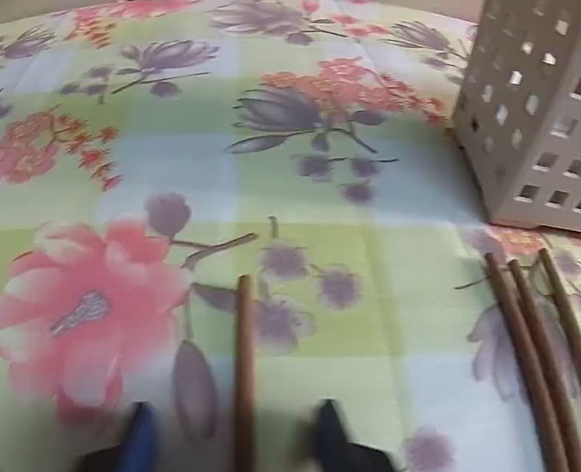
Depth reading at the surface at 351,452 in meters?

Its depth is about 0.090 m.

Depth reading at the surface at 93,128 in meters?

Its depth is about 0.214 m.

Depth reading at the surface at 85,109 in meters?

Its depth is about 0.226 m.

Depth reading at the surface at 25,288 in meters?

Its depth is about 0.148 m.

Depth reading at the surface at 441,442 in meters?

Its depth is about 0.125 m.

